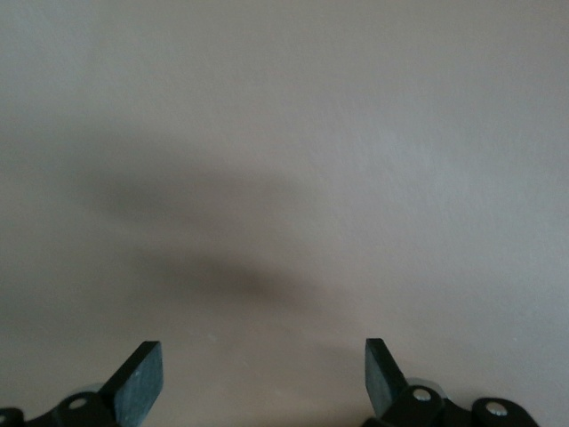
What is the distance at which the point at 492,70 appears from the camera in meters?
0.219

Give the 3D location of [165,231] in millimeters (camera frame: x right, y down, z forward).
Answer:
(-83, 10, 235)

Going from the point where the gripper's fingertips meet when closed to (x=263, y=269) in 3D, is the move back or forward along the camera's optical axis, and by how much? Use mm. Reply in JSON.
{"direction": "forward", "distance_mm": 75}

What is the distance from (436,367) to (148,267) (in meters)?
0.220

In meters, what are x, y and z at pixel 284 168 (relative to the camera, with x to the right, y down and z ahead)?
(-0.002, -0.032, 0.228)

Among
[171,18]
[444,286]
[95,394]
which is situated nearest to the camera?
[95,394]

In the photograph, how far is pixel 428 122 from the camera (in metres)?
0.224

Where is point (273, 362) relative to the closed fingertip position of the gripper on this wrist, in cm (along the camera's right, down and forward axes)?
(0.0, 4.3, 8.5)

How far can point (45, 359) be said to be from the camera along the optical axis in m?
0.249

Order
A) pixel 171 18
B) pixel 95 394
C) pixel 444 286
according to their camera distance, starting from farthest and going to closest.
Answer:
pixel 444 286 > pixel 171 18 > pixel 95 394

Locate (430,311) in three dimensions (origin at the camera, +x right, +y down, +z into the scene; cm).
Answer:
(10.2, 6.7, 24.3)

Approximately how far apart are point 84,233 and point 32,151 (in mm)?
63

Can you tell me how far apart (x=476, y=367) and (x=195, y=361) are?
0.206m

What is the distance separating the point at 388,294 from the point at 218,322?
122mm

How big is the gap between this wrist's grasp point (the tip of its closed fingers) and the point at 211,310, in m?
0.090

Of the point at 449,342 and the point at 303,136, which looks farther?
the point at 449,342

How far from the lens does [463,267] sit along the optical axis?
0.782 feet

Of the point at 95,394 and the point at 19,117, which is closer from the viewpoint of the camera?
the point at 95,394

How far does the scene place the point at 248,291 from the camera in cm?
24.1

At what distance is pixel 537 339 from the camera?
0.809 ft

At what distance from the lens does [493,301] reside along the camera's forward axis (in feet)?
0.794

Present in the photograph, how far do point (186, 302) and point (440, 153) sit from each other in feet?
0.659

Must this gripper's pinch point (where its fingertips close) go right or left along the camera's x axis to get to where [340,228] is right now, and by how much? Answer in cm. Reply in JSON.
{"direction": "right", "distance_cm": 4.7}

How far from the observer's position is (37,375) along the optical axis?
9.89 inches

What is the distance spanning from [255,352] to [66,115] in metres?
0.206

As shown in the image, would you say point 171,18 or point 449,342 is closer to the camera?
point 171,18

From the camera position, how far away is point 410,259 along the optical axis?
0.779 ft
